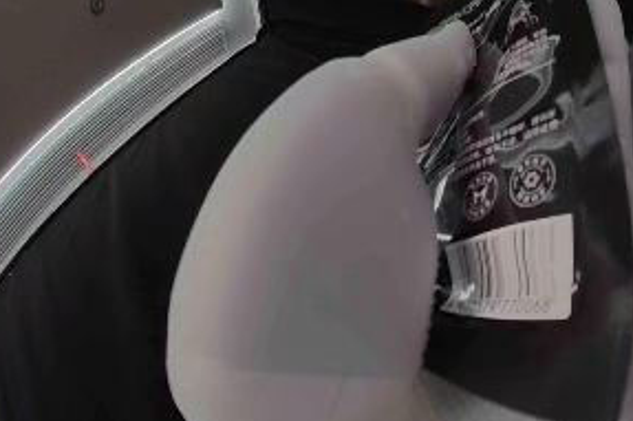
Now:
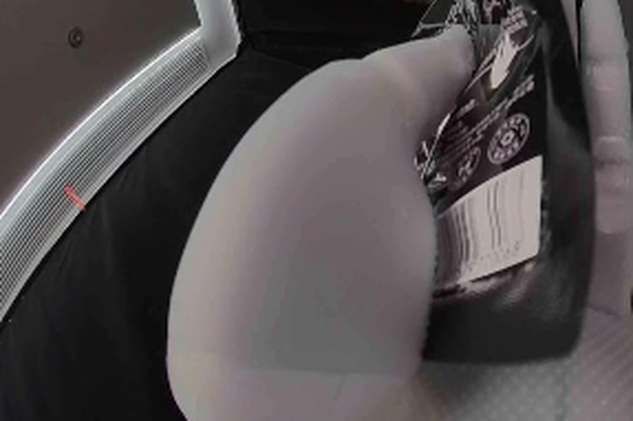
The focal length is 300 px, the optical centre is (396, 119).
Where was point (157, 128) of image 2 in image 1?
[172, 104]
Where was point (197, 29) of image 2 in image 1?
[218, 10]
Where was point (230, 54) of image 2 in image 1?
[250, 37]
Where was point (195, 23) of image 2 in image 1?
[217, 3]
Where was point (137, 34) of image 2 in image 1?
[159, 8]
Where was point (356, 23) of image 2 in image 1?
[377, 22]
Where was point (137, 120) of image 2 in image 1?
[153, 93]
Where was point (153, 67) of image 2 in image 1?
[172, 43]
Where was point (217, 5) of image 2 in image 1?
out of view
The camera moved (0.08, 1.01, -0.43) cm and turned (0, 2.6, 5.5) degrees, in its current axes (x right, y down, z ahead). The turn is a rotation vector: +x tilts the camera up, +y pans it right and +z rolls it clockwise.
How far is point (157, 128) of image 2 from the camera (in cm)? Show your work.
Same point in image 1: (172, 104)
Lens distortion: too large to triangulate
Estimated depth ≈ 109.3 cm
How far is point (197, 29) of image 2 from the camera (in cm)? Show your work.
Same point in image 1: (218, 10)
Lens distortion: too large to triangulate
Estimated depth ≈ 122.9 cm
